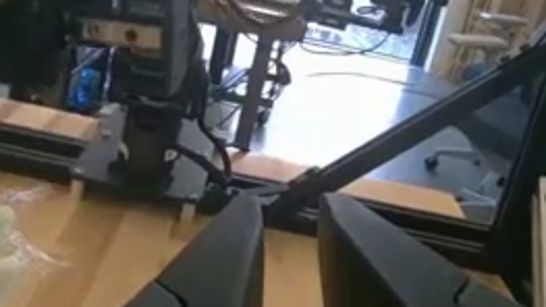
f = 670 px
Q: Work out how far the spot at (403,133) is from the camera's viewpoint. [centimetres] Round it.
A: Roughly 63cm.
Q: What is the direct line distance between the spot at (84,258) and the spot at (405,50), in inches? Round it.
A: Best guess: 172in.
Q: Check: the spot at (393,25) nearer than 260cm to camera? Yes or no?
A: yes
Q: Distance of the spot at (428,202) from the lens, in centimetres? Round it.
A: Roughly 78cm from the viewpoint.
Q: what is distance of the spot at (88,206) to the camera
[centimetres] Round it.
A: 62cm.
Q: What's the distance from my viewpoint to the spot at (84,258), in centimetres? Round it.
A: It's about 54cm away.
